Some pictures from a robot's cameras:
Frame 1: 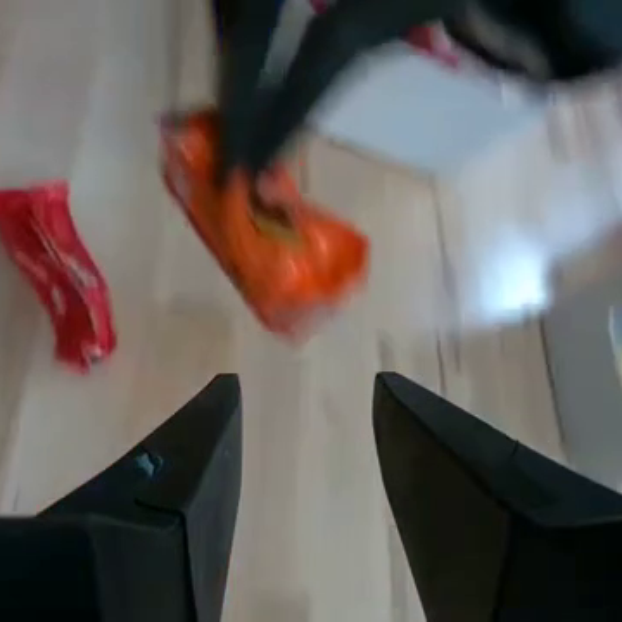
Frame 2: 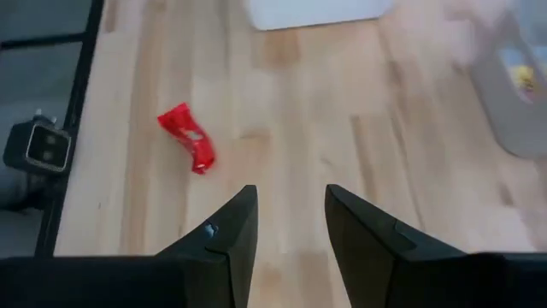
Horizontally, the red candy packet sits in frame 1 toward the left.
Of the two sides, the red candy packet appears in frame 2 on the left.
